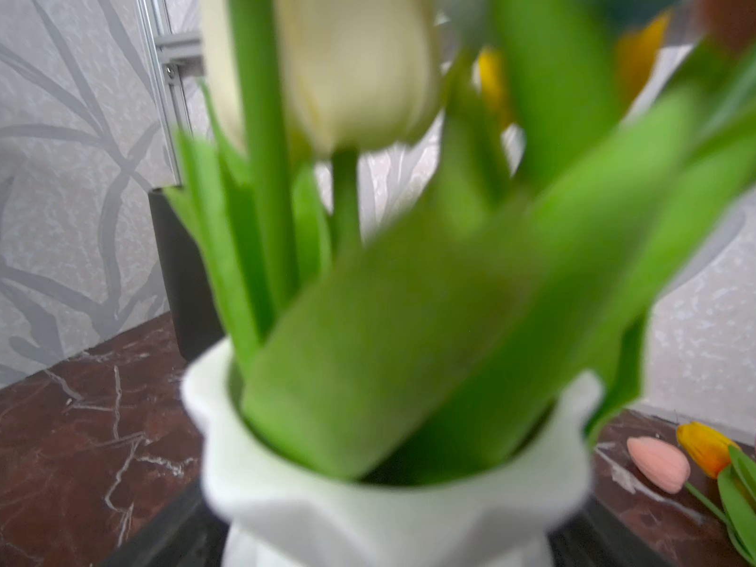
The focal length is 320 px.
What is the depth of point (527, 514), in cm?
4.8
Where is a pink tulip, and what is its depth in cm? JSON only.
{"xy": [657, 457], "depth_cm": 28.4}
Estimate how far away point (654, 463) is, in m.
0.283
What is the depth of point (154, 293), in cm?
61.8
